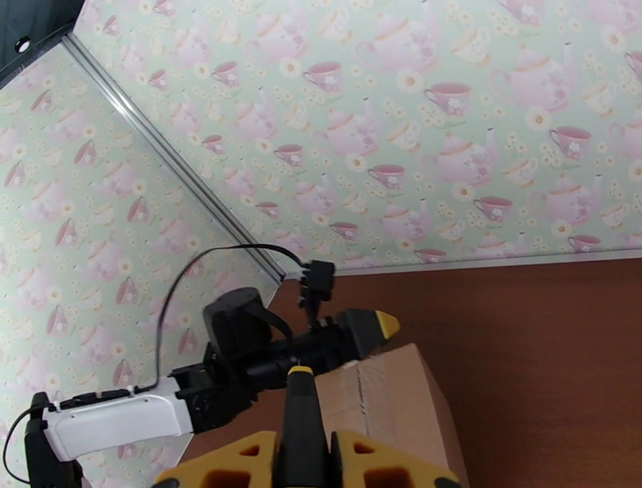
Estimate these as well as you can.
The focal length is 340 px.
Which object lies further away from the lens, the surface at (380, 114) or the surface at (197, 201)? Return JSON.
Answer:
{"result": "surface at (197, 201)"}
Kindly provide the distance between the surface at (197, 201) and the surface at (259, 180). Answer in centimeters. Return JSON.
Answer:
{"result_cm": 20.2}
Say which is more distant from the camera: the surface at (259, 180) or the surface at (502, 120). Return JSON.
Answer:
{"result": "surface at (259, 180)"}
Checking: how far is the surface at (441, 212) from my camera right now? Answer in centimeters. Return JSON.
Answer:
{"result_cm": 55.4}
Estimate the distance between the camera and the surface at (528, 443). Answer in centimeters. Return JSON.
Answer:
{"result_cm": 30.2}
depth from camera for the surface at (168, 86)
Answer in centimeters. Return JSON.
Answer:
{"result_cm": 58.7}
